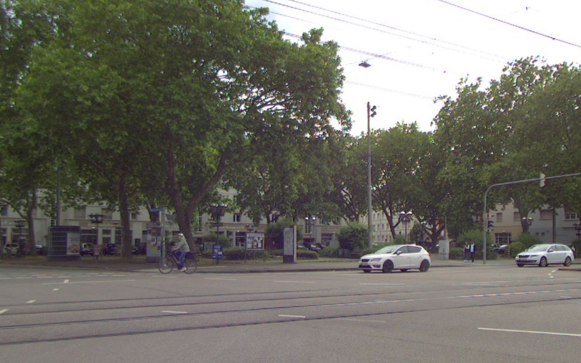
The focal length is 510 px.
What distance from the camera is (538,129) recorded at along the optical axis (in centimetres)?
5719

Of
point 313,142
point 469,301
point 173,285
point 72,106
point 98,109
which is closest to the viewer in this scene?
point 469,301

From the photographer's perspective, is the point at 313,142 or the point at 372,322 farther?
the point at 313,142

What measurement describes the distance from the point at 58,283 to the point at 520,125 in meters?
61.8

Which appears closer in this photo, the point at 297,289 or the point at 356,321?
the point at 356,321

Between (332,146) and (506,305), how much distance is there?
24.8 m

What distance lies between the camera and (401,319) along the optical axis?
8.34 m

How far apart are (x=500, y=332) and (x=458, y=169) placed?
56.9 metres

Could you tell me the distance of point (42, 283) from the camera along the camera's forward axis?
48.6 feet

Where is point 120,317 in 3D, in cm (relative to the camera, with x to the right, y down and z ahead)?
(-286, 219, 848)

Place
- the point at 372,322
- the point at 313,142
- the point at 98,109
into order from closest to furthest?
the point at 372,322, the point at 98,109, the point at 313,142

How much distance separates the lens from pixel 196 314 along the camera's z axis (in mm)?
8638

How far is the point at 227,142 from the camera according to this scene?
2833 cm

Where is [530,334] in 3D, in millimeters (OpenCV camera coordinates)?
(3450, 2108, 7094)

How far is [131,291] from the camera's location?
12.6 meters

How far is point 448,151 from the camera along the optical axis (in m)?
66.5

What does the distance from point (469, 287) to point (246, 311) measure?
7.19 meters

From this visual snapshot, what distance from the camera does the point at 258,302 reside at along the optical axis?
10431 millimetres

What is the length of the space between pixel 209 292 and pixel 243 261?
707 inches

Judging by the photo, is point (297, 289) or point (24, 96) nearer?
point (297, 289)

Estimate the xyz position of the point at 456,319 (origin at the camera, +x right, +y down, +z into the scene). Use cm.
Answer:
(278, 221, 832)

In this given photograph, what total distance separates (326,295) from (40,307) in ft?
19.3

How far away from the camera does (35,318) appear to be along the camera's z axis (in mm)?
8291
